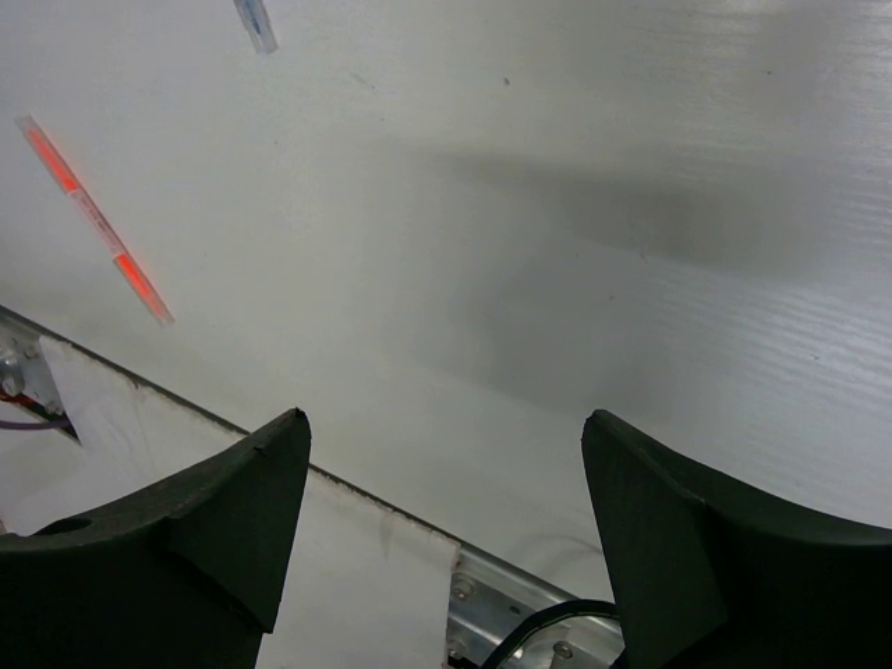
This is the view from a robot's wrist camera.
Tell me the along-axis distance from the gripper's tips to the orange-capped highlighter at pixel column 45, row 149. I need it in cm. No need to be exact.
24

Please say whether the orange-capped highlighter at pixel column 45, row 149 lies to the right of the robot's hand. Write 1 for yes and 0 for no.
0

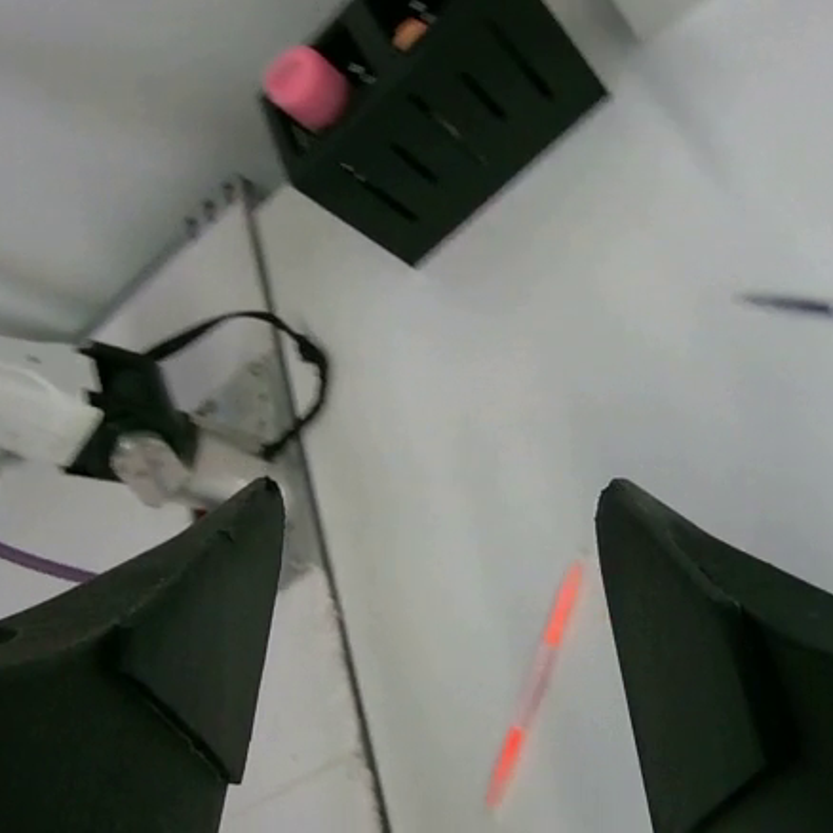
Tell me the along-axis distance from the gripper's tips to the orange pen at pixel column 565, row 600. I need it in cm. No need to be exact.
10

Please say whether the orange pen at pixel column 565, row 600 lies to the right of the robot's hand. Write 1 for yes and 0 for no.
1

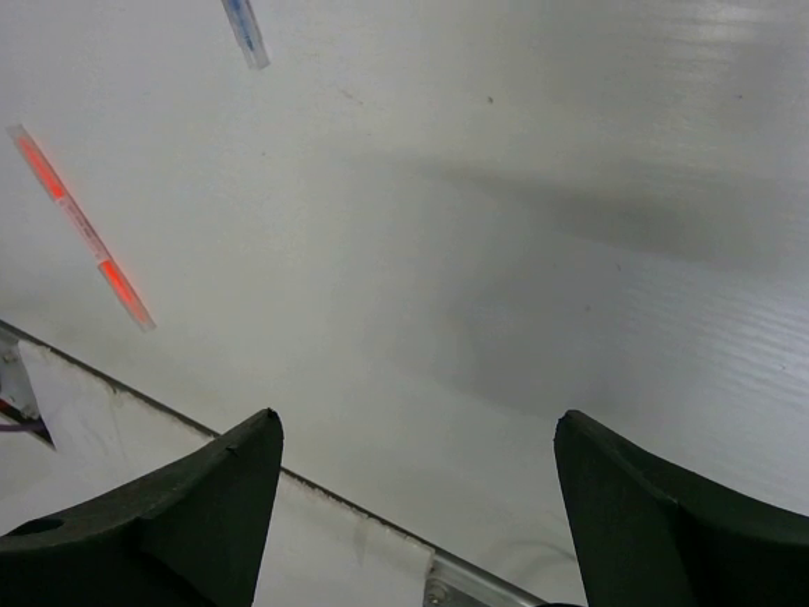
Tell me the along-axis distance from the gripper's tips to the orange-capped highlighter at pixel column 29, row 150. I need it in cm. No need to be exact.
25

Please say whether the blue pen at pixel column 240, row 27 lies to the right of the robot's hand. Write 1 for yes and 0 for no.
0

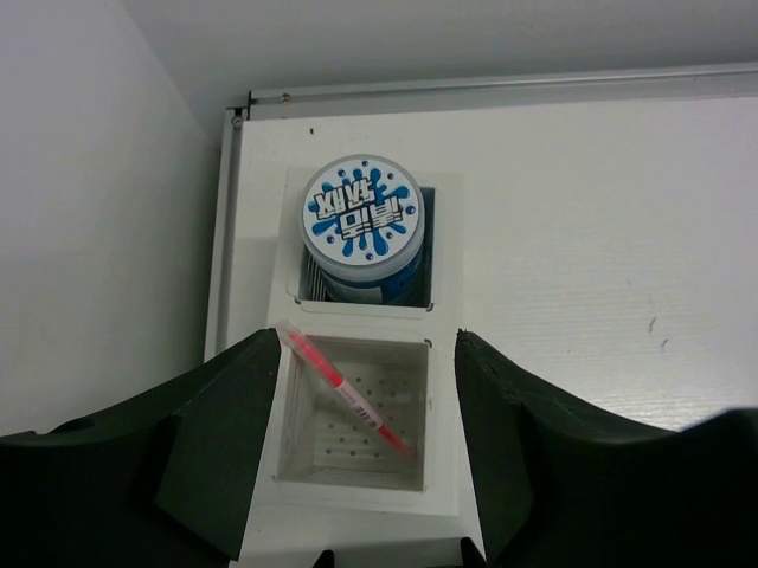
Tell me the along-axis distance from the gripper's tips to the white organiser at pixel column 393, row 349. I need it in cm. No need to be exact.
7

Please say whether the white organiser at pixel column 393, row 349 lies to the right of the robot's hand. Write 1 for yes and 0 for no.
1

